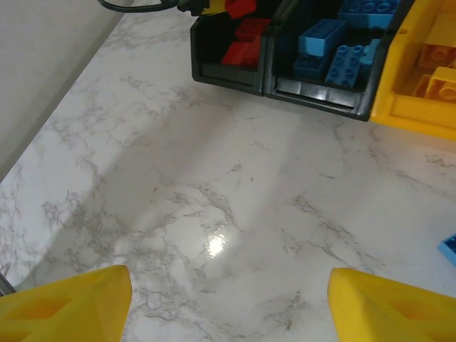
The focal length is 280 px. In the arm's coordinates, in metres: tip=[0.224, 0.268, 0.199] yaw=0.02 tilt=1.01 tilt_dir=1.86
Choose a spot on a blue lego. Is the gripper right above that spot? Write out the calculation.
Blue lego: pixel (361, 13)
Going straight down, the gripper lands at: (314, 314)
Error right in the picture ≈ 0.107 m
Error up in the picture ≈ 0.316 m
Picture right, in the arm's axes = (cos(yaw), sin(yaw)) = (cos(0.02), sin(0.02)) = (1.000, 0.020)
Picture up, in the arm's axes = (-sin(yaw), cos(yaw)) = (-0.020, 1.000)
Move = error right × picture right + error up × picture up = 0.107 × (1.000, 0.020) + 0.316 × (-0.020, 1.000) = (0.101, 0.318) m
Goal = tip + move = (0.224, 0.268) + (0.101, 0.318) = (0.325, 0.586) m
Length of the move = √(0.101² + 0.318²) = 0.334 m
Lined up (within 0.02 m)? 0.334 ≥ 0.02, so no
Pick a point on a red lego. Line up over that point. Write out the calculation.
Red lego: pixel (252, 28)
Going straight down, the gripper lands at: (314, 314)
Error right in the picture ≈ -0.027 m
Error up in the picture ≈ 0.364 m
Picture right, in the arm's axes = (cos(yaw), sin(yaw)) = (cos(0.02), sin(0.02)) = (1.000, 0.020)
Picture up, in the arm's axes = (-sin(yaw), cos(yaw)) = (-0.020, 1.000)
Move = error right × picture right + error up × picture up = -0.027 × (1.000, 0.020) + 0.364 × (-0.020, 1.000) = (-0.034, 0.363) m
Goal = tip + move = (0.224, 0.268) + (-0.034, 0.363) = (0.190, 0.631) m
Length of the move = √((-0.034)² + 0.363²) = 0.365 m
Lined up before the move (within 0.02 m)? 0.365 ≥ 0.02, so no
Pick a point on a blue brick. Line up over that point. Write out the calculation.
Blue brick: pixel (326, 33)
Going straight down, the gripper lands at: (314, 314)
Error right in the picture ≈ 0.064 m
Error up in the picture ≈ 0.285 m
Picture right, in the arm's axes = (cos(yaw), sin(yaw)) = (cos(0.02), sin(0.02)) = (1.000, 0.020)
Picture up, in the arm's axes = (-sin(yaw), cos(yaw)) = (-0.020, 1.000)
Move = error right × picture right + error up × picture up = 0.064 × (1.000, 0.020) + 0.285 × (-0.020, 1.000) = (0.058, 0.286) m
Goal = tip + move = (0.224, 0.268) + (0.058, 0.286) = (0.282, 0.554) m
Length of the move = √(0.058² + 0.286²) = 0.292 m
Lined up before the move (within 0.02 m)? 0.292 ≥ 0.02, so no
